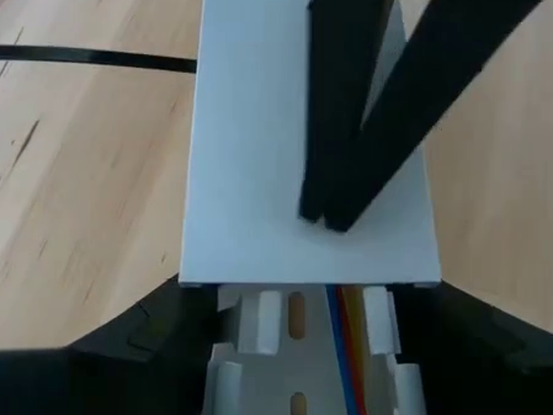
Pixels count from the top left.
3D dist pixel (90,170) to pixel (10,108): 49mm
3D dist pixel (152,168) to pixel (206,80): 60mm
3D dist pixel (298,104) to the flat white lid at (277,168): 17mm
3D dist pixel (43,35) to pixel (269,299): 166mm
pixel (10,108) depth (from camera): 159mm
deeper of the flat white lid at (277,168) and pixel (90,170): pixel (90,170)
pixel (206,80) depth from viewpoint: 95mm
sensor-to-pixel (43,35) distance: 173mm
